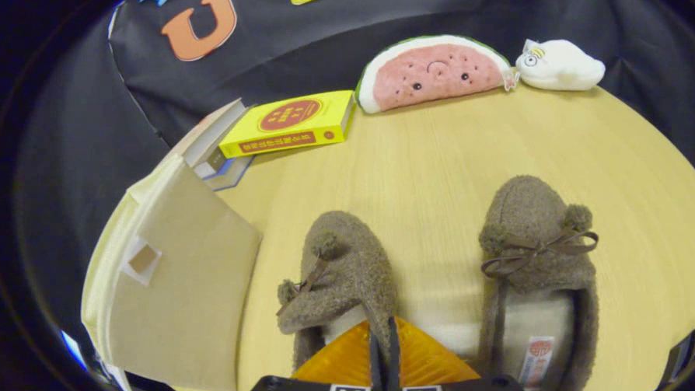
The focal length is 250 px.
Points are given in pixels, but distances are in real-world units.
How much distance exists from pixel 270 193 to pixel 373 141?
18.5 centimetres

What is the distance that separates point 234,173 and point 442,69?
1.465ft

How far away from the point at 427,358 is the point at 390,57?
47.4 centimetres

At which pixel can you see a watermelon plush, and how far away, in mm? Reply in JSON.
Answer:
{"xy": [433, 72], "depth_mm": 373}

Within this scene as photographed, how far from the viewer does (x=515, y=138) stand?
292 millimetres

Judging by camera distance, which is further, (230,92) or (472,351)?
(230,92)

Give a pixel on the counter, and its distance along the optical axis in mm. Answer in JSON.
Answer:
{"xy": [433, 158], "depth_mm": 312}

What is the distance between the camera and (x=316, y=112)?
0.451m

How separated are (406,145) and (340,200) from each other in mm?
140

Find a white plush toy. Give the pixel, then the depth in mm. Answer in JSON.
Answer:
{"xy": [560, 64], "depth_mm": 264}

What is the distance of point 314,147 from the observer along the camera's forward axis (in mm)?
436

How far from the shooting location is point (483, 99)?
400 mm

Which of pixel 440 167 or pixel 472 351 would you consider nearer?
pixel 472 351

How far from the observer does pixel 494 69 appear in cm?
34.9

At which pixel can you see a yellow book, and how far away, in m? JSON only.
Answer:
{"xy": [288, 125], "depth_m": 0.435}

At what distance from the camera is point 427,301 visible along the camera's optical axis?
174 millimetres

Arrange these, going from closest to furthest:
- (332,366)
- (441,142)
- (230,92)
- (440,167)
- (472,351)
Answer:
(332,366)
(472,351)
(440,167)
(441,142)
(230,92)

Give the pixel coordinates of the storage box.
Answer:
[179,281]

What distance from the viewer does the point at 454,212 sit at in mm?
234

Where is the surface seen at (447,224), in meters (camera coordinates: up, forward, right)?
(-0.031, 0.226, 0.095)

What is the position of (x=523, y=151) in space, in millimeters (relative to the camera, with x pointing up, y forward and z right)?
(73, 268, 229)

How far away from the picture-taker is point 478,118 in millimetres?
357
